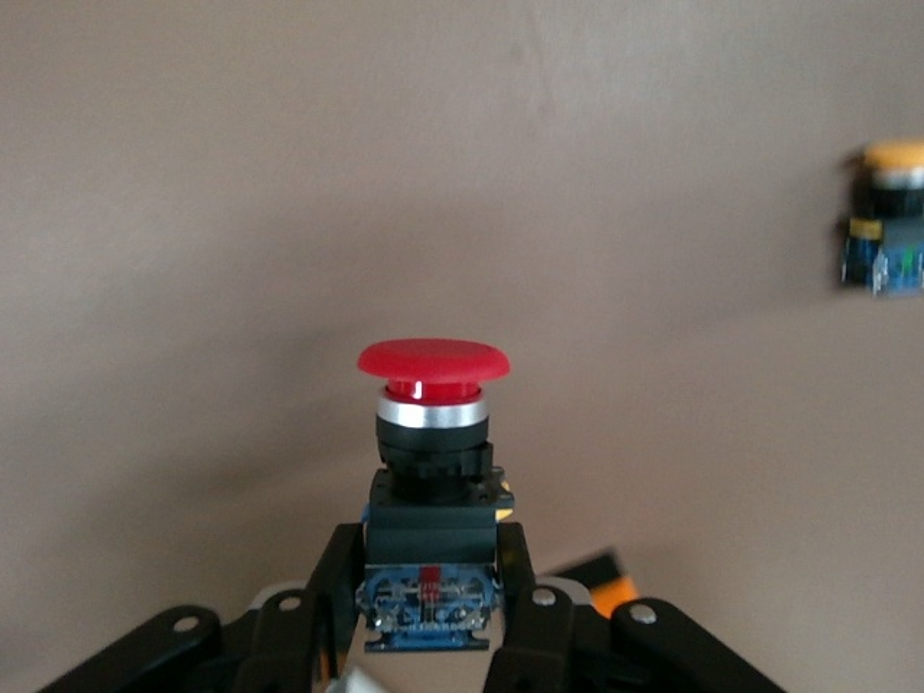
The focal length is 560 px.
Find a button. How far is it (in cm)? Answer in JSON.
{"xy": [432, 419], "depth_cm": 13.2}
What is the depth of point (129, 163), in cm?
28.9
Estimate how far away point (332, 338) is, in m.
0.32
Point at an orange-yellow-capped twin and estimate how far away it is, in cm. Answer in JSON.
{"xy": [882, 215], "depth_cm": 29.5}
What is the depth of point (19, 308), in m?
0.31
